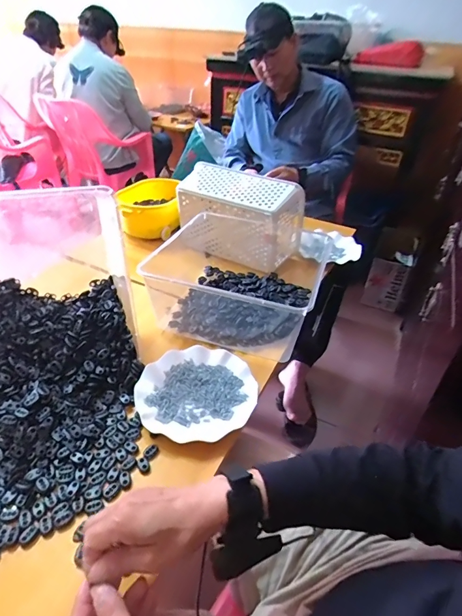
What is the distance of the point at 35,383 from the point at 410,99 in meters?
1.675

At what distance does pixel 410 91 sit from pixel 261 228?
3.676 ft

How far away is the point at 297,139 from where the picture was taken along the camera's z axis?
1468mm

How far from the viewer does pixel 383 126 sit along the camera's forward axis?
64.21 inches

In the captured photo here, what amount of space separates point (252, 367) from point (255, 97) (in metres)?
1.257

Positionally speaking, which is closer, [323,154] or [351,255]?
[351,255]

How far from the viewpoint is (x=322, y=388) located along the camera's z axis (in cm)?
132.4

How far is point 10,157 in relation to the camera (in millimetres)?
2033

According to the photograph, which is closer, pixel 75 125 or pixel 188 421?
pixel 188 421

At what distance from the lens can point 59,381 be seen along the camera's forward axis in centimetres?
57.3

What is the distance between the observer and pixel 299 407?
113.5cm

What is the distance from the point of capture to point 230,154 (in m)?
1.586

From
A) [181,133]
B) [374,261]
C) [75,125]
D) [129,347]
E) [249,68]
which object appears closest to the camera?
[129,347]

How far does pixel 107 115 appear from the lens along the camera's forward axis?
2.044 meters

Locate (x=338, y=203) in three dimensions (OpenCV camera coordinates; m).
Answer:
(0.433, -0.423, 1.518)

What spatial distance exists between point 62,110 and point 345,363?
1778 mm

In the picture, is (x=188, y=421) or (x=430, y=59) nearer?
(x=188, y=421)

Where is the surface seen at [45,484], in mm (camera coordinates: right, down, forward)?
(-233, 222, 472)

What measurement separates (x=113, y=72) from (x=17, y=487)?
6.856 ft

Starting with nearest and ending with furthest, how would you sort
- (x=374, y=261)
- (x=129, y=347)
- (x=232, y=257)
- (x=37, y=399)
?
(x=37, y=399) → (x=129, y=347) → (x=232, y=257) → (x=374, y=261)

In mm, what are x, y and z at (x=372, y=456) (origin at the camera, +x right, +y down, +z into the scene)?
(149, 156, 396)

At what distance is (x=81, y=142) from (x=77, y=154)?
178mm

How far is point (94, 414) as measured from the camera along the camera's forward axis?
1.817 ft
